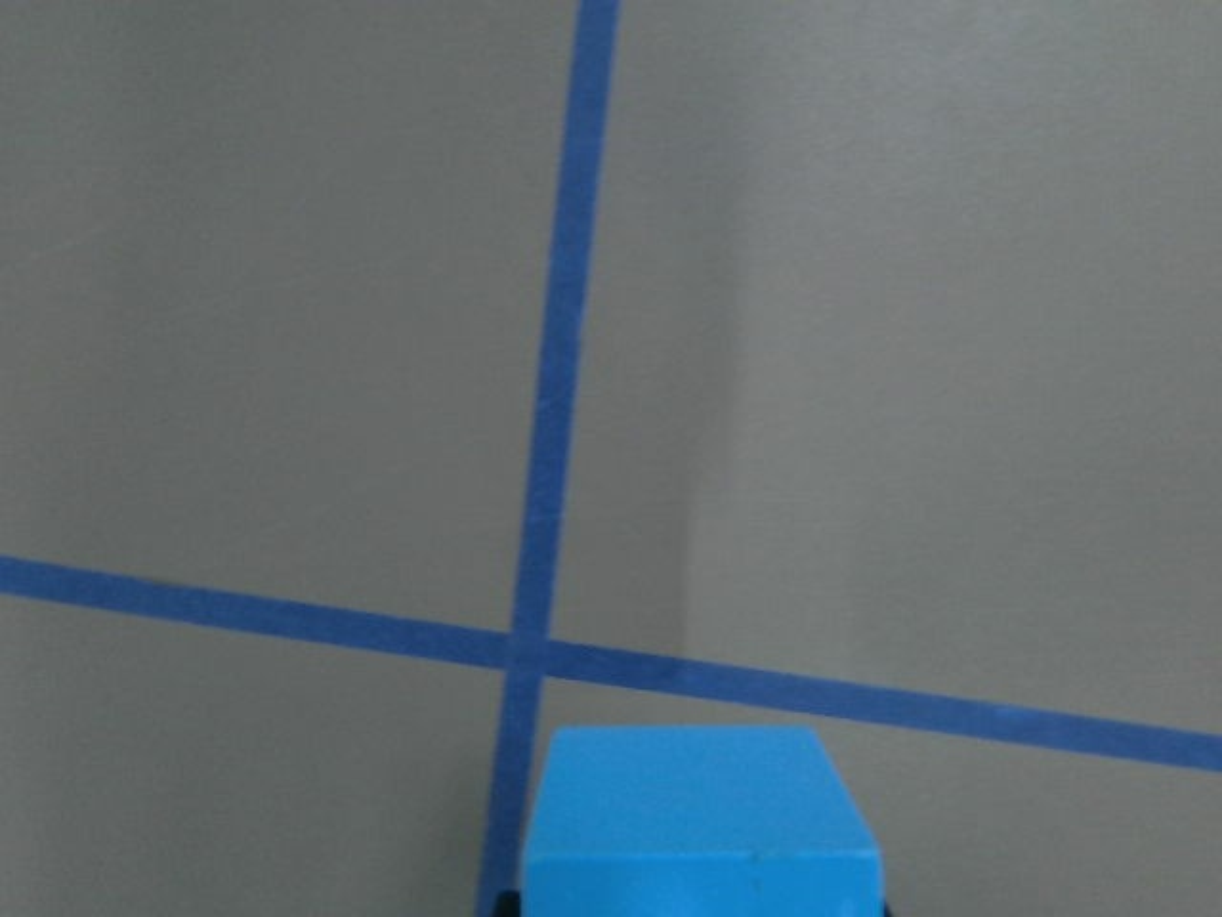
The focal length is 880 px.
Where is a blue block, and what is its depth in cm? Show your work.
Location: (659, 820)
Endpoints: (531, 821), (863, 821)
Size in the image = 863 - 531 = 332 px
Actual size ≈ 4.9 cm
Depth = focal length × actual size / size in the image = 880 × 4.9 / 332 = 13.0 cm
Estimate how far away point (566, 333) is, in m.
0.22
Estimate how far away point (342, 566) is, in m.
0.23
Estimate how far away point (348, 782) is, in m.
0.23
